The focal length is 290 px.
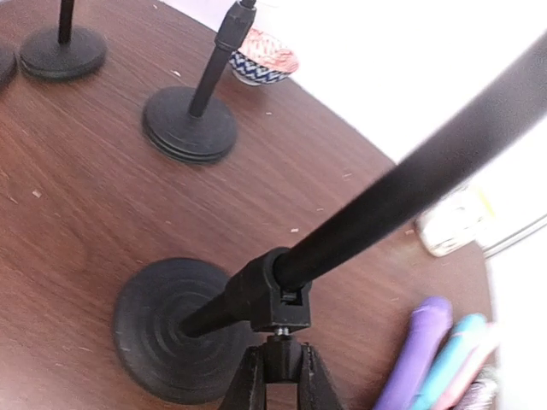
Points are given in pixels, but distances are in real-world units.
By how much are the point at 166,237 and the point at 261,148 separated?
0.17 metres

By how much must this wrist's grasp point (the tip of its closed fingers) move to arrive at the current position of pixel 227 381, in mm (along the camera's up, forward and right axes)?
(-72, 84, -37)

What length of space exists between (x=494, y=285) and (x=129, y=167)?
782 millimetres

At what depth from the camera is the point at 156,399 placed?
0.16m

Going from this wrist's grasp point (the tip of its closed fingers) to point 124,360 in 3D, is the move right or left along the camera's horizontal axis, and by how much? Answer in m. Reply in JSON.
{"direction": "left", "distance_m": 0.102}

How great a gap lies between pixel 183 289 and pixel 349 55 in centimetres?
45.5

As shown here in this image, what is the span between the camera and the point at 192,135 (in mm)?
276

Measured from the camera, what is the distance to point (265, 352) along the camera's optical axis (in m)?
0.08

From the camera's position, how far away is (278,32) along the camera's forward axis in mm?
459

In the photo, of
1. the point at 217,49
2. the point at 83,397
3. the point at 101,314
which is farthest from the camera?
the point at 217,49

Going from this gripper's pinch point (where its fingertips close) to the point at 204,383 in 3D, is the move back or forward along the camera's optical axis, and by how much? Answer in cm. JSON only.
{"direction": "forward", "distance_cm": 7.6}

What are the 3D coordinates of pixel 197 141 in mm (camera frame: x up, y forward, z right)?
(61, 276, -80)

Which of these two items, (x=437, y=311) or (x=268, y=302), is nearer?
(x=268, y=302)

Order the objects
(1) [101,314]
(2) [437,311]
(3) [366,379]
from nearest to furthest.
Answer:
(1) [101,314], (3) [366,379], (2) [437,311]

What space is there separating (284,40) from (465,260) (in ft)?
1.82

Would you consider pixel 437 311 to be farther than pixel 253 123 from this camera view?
No

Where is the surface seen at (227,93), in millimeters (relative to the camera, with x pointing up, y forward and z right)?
(149, 371, -68)

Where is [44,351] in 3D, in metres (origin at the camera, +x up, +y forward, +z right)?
(-0.100, 0.133, -0.157)

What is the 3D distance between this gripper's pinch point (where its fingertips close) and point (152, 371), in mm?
118

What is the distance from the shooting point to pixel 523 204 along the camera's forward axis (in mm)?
515

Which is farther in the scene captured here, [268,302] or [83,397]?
[83,397]

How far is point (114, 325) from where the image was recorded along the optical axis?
0.531ft

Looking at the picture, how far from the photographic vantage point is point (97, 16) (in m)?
0.32

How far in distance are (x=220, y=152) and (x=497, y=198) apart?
615mm

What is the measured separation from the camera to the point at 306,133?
0.41 m

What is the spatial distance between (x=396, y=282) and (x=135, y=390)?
1.049 ft

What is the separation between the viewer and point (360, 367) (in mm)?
254
